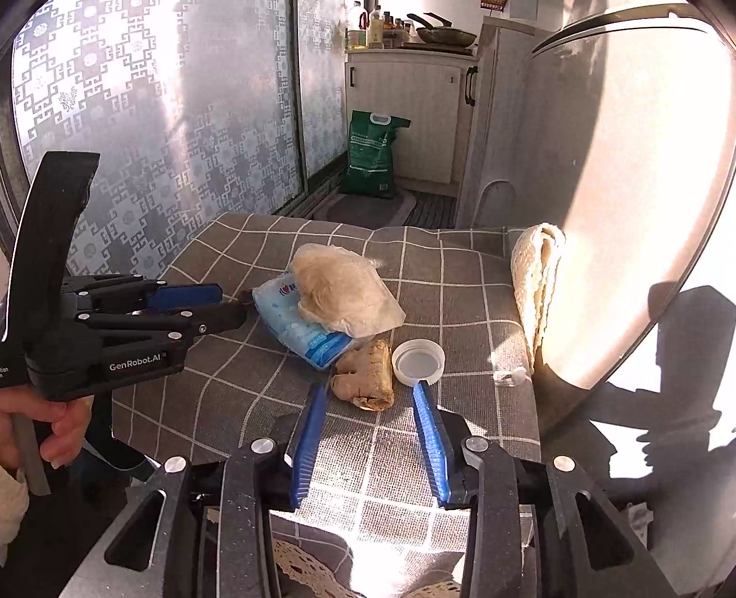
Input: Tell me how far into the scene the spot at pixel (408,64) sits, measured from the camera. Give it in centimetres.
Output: It's 100.7 cm away.
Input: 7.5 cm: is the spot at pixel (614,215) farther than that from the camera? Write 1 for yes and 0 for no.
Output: 1
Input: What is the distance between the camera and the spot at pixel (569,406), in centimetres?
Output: Approximately 15.4 cm.
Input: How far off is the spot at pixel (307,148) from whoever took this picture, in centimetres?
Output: Its depth is about 112.9 cm.
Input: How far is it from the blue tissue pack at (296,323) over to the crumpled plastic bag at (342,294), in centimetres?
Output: Approximately 3.2 cm.
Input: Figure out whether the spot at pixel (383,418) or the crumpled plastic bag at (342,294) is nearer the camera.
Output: The closer one is the spot at pixel (383,418).
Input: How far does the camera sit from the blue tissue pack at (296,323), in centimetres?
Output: Roughly 17.3 cm from the viewpoint.
